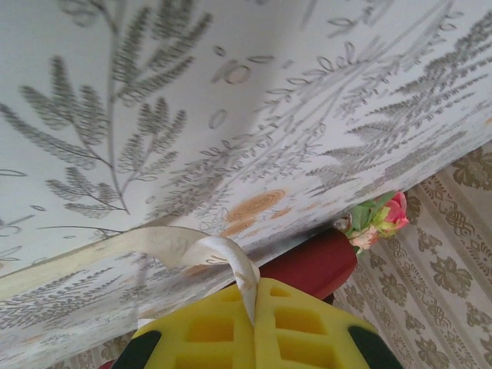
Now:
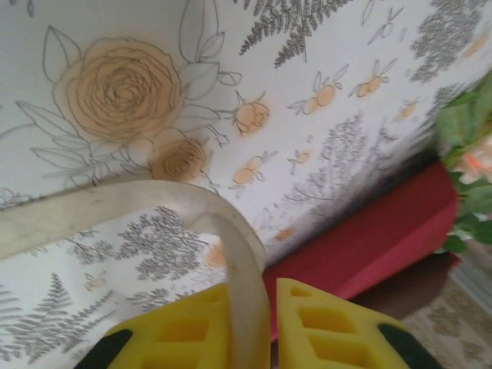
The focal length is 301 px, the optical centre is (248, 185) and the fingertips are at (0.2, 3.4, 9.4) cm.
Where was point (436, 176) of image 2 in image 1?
[344, 245]
